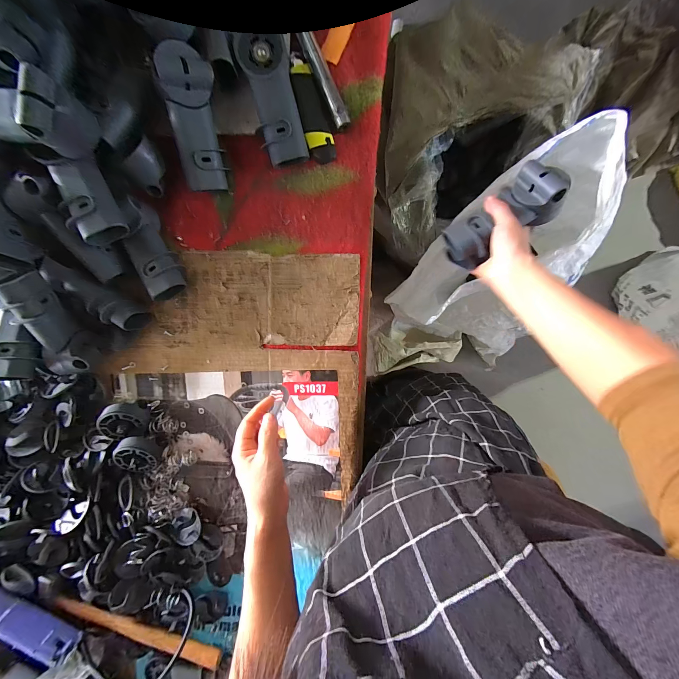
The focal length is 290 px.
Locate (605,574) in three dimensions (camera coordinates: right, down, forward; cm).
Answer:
(11.1, 9.8, 11.9)

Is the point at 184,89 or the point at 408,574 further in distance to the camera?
the point at 184,89

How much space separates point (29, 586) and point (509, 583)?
72.3cm

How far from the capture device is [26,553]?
466 millimetres

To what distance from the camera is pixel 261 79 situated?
0.386 metres

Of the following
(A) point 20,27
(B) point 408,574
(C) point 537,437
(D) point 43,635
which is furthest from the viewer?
(C) point 537,437

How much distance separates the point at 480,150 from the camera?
64.2cm

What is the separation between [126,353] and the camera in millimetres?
470

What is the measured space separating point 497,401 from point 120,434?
47.56 inches

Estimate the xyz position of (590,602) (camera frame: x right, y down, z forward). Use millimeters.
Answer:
(105, 110, 119)

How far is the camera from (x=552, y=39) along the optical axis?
0.938 metres

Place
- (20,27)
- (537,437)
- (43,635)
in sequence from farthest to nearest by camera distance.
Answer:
(537,437) > (43,635) > (20,27)

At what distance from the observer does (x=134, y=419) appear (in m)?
0.452

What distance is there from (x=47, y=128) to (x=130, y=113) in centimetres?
10.5

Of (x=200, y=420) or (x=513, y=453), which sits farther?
(x=200, y=420)

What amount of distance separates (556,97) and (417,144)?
0.233 meters

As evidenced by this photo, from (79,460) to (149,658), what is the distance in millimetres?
381

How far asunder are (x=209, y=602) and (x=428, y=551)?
0.527 meters

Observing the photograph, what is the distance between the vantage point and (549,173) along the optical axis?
0.368 metres

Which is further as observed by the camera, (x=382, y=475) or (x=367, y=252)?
(x=367, y=252)

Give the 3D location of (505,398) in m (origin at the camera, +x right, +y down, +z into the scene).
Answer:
(0.655, 0.234, 1.129)

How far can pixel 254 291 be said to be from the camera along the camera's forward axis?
0.452 metres

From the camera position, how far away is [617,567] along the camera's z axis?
0.388 feet
